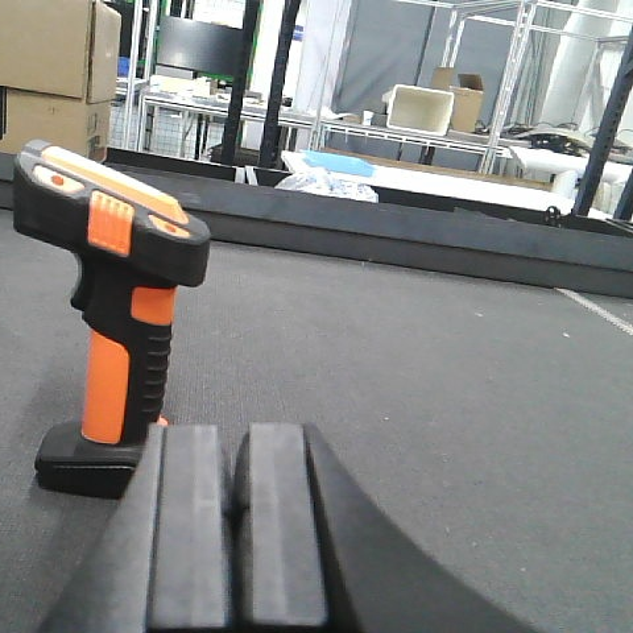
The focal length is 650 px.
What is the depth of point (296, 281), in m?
0.813
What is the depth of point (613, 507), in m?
0.439
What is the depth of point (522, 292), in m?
0.931
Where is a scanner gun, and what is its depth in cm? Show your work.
Location: (116, 318)
Opposite edges: (111, 168), (111, 495)
Size in pixels = 495 − 168 = 327 px
Actual size ≈ 18.2 cm
Distance from the camera = focal length × actual size ÷ size in pixels = 650 × 18.2 ÷ 327 = 36.2 cm
